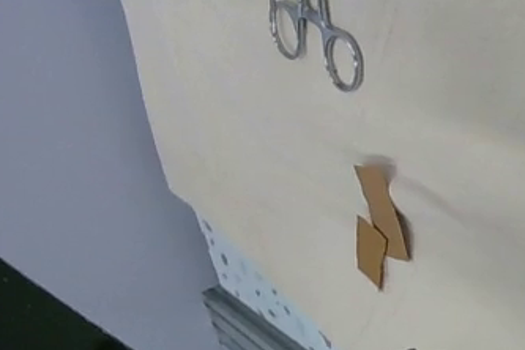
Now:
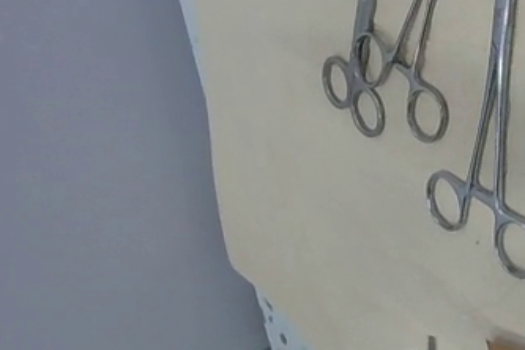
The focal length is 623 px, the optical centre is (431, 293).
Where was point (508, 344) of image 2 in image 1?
[372, 166]
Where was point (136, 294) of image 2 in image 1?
[81, 223]
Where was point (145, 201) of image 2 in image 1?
[83, 129]
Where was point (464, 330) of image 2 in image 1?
[342, 170]
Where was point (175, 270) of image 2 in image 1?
[119, 201]
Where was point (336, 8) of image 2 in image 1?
out of view
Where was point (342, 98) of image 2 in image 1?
out of view
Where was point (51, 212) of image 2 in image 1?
out of view
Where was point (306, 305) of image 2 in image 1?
[231, 207]
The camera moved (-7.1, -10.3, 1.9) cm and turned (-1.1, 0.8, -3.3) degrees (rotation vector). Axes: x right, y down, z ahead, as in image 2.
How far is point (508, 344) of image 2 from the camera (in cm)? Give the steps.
Same point in image 1: (372, 166)
Lens distortion: small
With the camera's turn undone = (372, 166) rotated by (1.1, -0.8, 3.3) degrees = (371, 150)
Parallax in y = 150 − 344 = -194 px
Pixels from centre = 150 − 293 = -143 px
Depth = (focal length × move down − pixels from centre × move ahead) ÷ parallax = (623 × (-10.3) − (-143) × 1.9) ÷ (-194) = (-6416.9 − (-271.7)) ÷ (-194) = -6145.2 ÷ (-194) = 31.7 cm
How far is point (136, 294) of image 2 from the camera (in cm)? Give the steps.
Same point in image 1: (81, 223)
Lens distortion: small
With the camera's turn undone = (81, 223) rotated by (1.1, -0.8, 3.3) degrees = (74, 190)
Parallax in y = 190 − 294 = -104 px
Pixels from centre = 190 − 293 = -103 px
Depth = (focal length × move down − pixels from centre × move ahead) ÷ parallax = (623 × (-10.3) − (-103) × 1.9) ÷ (-104) = (-6416.9 − (-195.7)) ÷ (-104) = -6221.2 ÷ (-104) = 59.8 cm
